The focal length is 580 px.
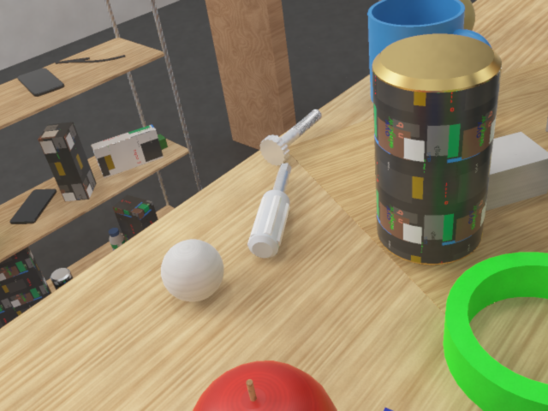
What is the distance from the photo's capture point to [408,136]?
296 mm

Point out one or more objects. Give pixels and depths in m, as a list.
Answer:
- can (433, 145): 0.294 m
- screwdriver (271, 217): 0.374 m
- bolt (279, 146): 0.445 m

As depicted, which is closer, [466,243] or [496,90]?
[496,90]

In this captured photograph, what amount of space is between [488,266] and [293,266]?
118mm

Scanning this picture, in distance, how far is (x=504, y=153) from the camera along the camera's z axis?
1.249 feet

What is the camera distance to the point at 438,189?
0.310 metres

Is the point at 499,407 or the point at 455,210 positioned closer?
the point at 499,407

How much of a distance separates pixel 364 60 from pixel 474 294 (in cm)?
264.4

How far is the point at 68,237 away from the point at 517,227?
181.0cm

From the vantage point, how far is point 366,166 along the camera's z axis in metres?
0.442

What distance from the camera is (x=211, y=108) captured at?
2.600 metres

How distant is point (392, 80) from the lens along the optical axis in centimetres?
28.7

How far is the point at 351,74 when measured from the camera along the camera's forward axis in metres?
2.699

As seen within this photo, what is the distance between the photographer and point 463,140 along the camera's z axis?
29.2 centimetres

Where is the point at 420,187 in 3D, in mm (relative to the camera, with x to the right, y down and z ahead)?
(80, -10, 311)

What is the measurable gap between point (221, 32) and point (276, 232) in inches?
70.65

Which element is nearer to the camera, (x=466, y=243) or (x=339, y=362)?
(x=339, y=362)

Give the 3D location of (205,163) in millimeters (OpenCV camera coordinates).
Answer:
(-263, -162, 2236)
